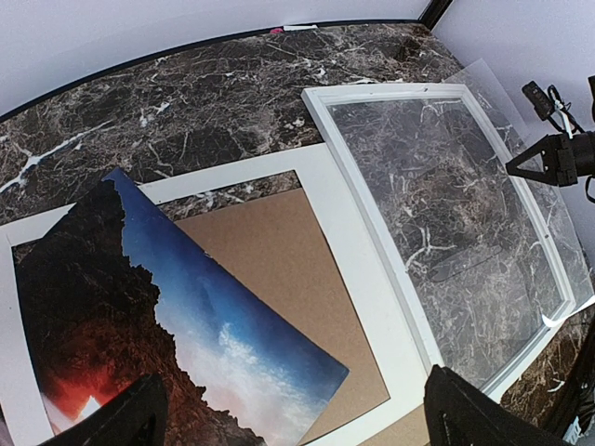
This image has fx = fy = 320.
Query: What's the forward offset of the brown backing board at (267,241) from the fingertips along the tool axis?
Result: Around 202 millimeters.
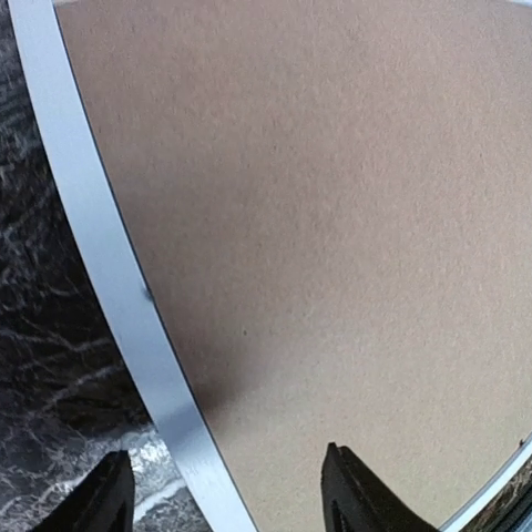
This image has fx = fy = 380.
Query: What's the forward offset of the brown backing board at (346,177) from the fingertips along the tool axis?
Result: Around 82 millimeters.
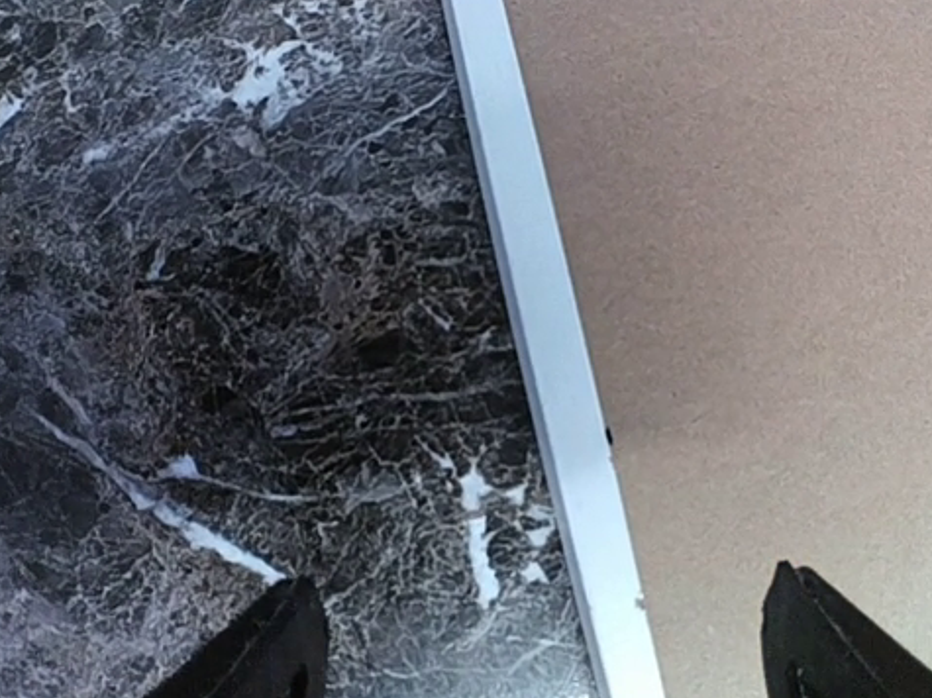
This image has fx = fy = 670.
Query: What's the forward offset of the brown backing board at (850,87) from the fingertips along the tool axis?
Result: Around 151 millimeters.
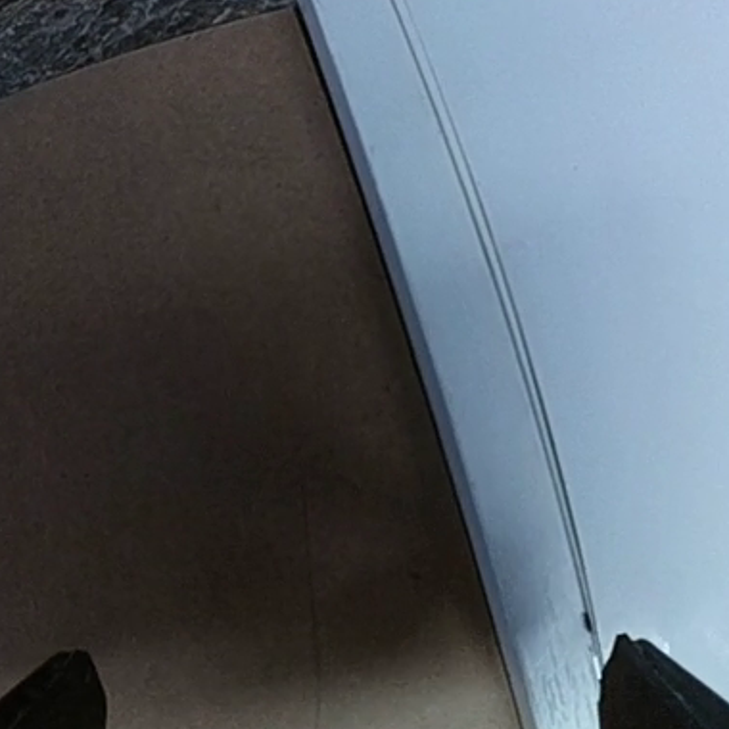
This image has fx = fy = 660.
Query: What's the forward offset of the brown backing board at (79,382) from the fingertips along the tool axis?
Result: Around 46 millimeters.
